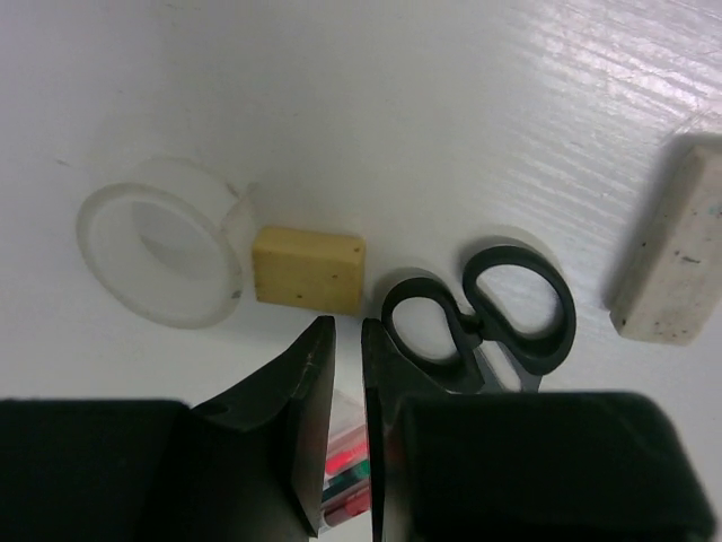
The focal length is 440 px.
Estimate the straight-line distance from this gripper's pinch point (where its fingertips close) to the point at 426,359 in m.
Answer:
0.031

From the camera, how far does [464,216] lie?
124mm

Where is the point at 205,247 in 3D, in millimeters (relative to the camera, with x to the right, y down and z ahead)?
(-51, -9, 142)

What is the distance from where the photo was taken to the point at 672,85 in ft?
0.321

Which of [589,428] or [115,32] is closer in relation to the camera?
[589,428]

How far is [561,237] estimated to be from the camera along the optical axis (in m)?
0.122

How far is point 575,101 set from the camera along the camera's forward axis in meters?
0.103

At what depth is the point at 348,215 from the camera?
0.425 feet

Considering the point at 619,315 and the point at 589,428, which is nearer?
the point at 589,428

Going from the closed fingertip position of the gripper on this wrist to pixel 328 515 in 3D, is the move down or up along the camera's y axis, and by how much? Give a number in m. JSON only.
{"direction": "down", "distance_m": 0.103}

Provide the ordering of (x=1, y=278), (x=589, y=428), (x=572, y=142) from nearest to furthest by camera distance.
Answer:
(x=589, y=428)
(x=572, y=142)
(x=1, y=278)

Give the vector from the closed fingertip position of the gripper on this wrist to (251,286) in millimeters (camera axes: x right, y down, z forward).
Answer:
(-33, -13, 0)

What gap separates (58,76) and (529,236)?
0.455ft

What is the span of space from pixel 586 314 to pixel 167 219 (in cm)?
13.4

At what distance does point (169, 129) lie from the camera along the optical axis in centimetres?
12.4

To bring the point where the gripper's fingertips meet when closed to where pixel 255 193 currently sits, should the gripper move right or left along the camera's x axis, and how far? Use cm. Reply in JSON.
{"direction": "left", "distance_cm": 2.6}

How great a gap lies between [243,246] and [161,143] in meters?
0.038

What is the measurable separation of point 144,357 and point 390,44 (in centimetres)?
15.4

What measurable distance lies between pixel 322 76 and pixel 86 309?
0.134 m

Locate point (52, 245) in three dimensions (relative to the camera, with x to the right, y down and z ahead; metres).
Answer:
(-0.112, -0.011, 0.156)

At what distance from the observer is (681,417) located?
0.495ft

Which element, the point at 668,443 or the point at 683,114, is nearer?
the point at 668,443

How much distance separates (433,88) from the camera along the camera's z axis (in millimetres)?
107

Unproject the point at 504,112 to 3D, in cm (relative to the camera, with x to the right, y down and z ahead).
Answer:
(3.4, -4.0, 10.7)

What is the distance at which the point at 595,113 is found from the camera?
10.4cm

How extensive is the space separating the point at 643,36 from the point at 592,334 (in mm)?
84

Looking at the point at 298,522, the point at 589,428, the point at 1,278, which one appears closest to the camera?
the point at 589,428
